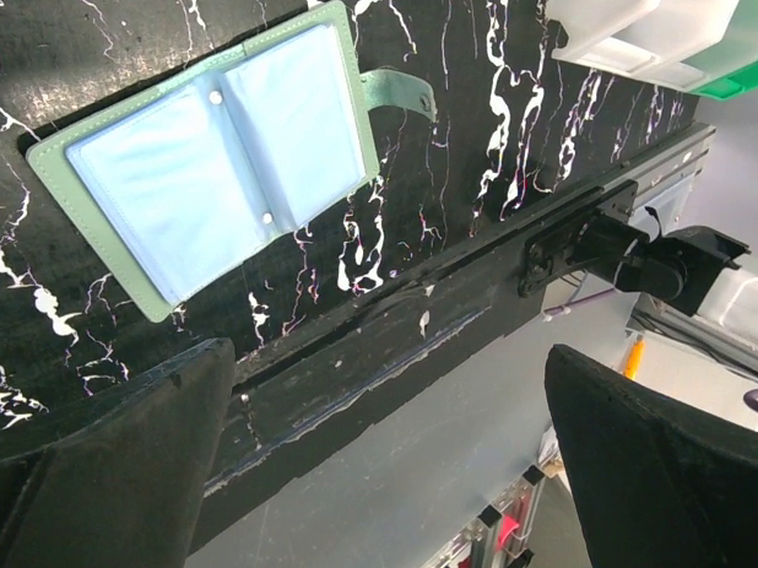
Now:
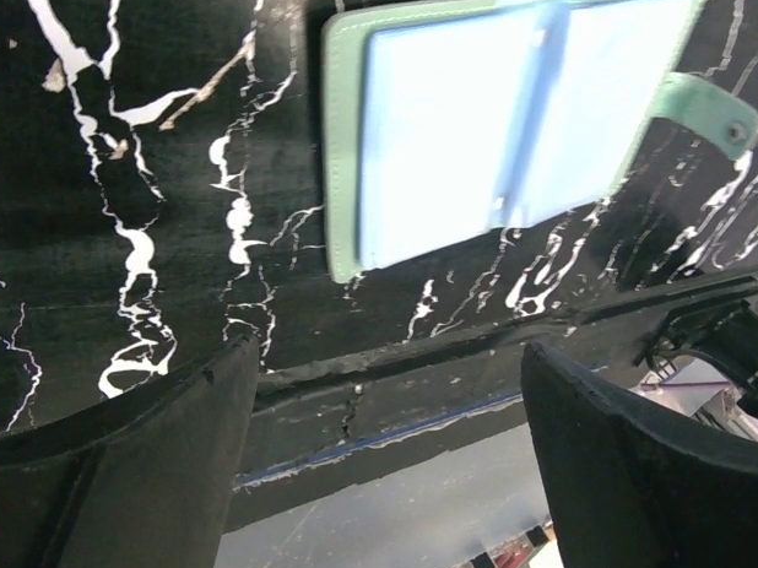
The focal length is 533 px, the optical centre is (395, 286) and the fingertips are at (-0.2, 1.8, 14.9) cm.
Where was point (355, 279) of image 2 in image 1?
[176, 314]
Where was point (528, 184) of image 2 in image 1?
[285, 196]
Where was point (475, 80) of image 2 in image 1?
[177, 146]
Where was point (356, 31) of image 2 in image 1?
[52, 152]
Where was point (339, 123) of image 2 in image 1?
[80, 213]
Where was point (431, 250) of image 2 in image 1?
[226, 272]
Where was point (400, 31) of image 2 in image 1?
[87, 139]
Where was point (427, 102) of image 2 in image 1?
[144, 175]
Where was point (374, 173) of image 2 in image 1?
[134, 237]
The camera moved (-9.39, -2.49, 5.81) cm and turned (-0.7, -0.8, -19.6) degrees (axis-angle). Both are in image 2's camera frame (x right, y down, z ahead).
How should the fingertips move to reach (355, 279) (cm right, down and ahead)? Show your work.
In image 1: (176, 314)
Lens distortion: small
Corrected for the turn = (176, 314) rotated by (0.7, 0.8, 19.6) degrees = (189, 234)
Parallax in x = 189 - 355 = -166 px
Pixels from centre = 189 - 395 = -206 px
Depth = (focal length * move right - pixels from centre * move ahead) / parallax = (533 * (-9.39) - (-206) * 5.81) / (-166) = (-5004.87 - (-1196.86)) / (-166) = -3808.01 / (-166) = 22.9 cm
Right of the camera = (x - centre x) * depth / focal length = (355 - 395) * 22.9 / 533 = -1.7 cm
Down from the camera = (y - centre y) * depth / focal length = (279 - 286) * 22.9 / 533 = -0.3 cm
Offset = (right, down, depth) - fingertips = (-1.7, -0.3, 22.9) - (-0.2, 1.8, 14.9) = (-1.5, -2.1, 8.0) cm
Between the fingers? no
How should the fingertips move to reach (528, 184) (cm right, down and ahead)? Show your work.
In image 1: (285, 196)
Lens distortion: small
Corrected for the turn = (285, 196) rotated by (0.7, 0.8, 19.6) degrees = (330, 159)
Parallax in x = 330 - 528 = -198 px
Pixels from centre = 330 - 395 = -65 px
Depth = (focal length * move right - pixels from centre * move ahead) / parallax = (533 * (-9.39) - (-65) * 5.81) / (-198) = (-5004.87 - (-377.65)) / (-198) = -4627.22 / (-198) = 23.4 cm
Right of the camera = (x - centre x) * depth / focal length = (528 - 395) * 23.4 / 533 = 5.8 cm
Down from the camera = (y - centre y) * depth / focal length = (184 - 286) * 23.4 / 533 = -4.5 cm
Offset = (right, down, depth) - fingertips = (5.8, -4.5, 23.4) - (-0.2, 1.8, 14.9) = (6.0, -6.3, 8.5) cm
Between the fingers? no
